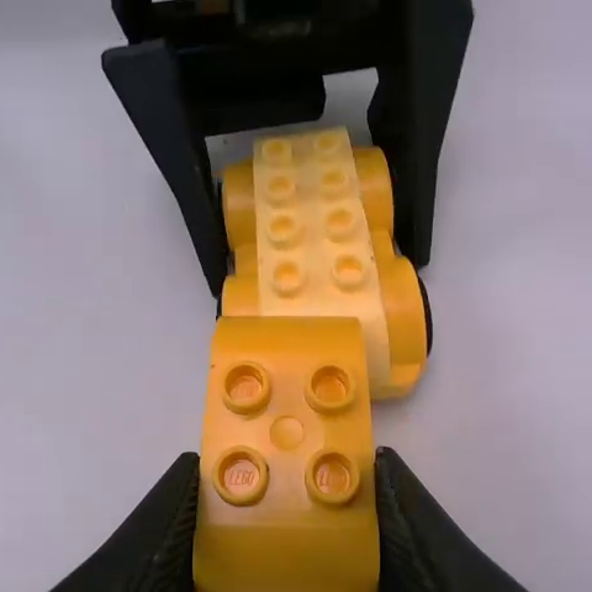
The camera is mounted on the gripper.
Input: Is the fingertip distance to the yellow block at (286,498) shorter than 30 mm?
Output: yes
